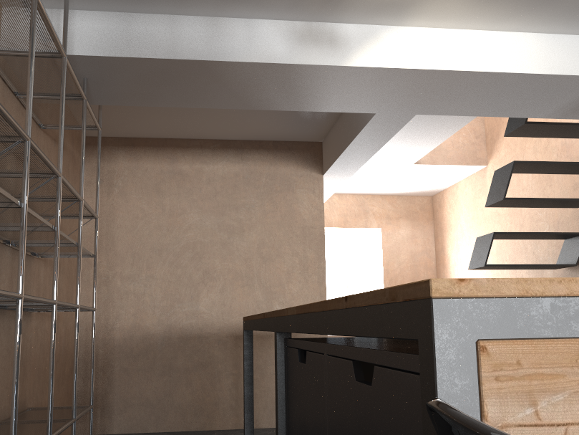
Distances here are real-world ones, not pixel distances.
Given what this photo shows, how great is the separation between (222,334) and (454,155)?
3266mm

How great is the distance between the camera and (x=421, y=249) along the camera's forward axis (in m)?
8.48

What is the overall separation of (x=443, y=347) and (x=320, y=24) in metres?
2.92

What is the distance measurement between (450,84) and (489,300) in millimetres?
3137

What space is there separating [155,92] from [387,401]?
3.05m

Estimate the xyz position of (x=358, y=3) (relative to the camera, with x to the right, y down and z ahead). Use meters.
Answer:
(0.35, -1.09, 3.26)

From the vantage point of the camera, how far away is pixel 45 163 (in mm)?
2605

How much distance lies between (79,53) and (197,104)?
2.99 feet

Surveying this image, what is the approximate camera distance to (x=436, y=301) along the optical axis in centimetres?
79

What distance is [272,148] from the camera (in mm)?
5894

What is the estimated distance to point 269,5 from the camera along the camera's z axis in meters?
3.26

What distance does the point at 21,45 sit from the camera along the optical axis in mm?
2859

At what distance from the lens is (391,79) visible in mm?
3637

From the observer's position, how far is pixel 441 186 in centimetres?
804

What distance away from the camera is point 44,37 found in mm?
2786

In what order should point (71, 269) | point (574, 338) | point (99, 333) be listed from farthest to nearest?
point (99, 333)
point (71, 269)
point (574, 338)

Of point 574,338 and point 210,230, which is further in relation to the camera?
point 210,230

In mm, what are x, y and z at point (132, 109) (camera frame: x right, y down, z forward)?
(-1238, -849, 4986)

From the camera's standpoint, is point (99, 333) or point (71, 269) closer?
point (71, 269)

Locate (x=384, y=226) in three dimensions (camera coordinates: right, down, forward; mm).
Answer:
(1262, 124, 8428)

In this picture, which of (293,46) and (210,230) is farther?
(210,230)

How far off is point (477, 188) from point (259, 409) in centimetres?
359

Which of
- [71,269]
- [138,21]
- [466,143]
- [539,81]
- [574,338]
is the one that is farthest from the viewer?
[466,143]
